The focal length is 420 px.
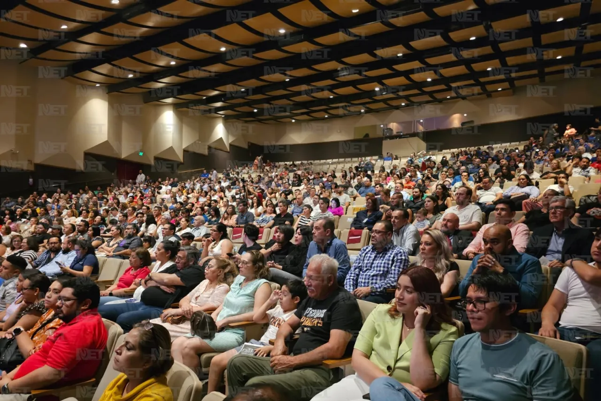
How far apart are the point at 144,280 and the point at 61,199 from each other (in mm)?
10105

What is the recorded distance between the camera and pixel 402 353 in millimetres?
1782

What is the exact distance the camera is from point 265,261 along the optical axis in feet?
10.3

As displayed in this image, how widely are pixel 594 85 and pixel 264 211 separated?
48.1 ft

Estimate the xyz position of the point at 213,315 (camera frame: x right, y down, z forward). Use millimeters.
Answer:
(-630, 829, 3066)

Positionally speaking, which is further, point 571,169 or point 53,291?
point 571,169

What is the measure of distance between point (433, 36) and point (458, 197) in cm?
761

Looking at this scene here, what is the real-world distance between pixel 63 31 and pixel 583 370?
12288mm

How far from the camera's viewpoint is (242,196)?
11.1 meters

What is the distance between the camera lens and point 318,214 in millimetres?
6477

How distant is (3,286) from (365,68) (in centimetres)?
1189

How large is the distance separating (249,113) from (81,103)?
794 centimetres

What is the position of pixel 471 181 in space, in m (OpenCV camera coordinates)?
(3.51, -0.38, 8.68)

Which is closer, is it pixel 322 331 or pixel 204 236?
pixel 322 331

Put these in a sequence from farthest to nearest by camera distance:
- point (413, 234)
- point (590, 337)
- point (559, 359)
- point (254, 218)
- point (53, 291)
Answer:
point (254, 218) → point (413, 234) → point (53, 291) → point (590, 337) → point (559, 359)

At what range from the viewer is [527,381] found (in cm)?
145

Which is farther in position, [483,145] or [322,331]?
[483,145]

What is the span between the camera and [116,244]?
686cm

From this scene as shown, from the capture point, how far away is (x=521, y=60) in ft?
42.9

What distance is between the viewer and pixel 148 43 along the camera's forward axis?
35.9ft

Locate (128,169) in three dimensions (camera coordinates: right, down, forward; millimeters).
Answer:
(-7254, -1310, 17906)

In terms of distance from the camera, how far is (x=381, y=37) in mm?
10859

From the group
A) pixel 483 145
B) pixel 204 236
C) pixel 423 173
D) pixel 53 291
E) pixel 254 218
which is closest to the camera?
pixel 53 291
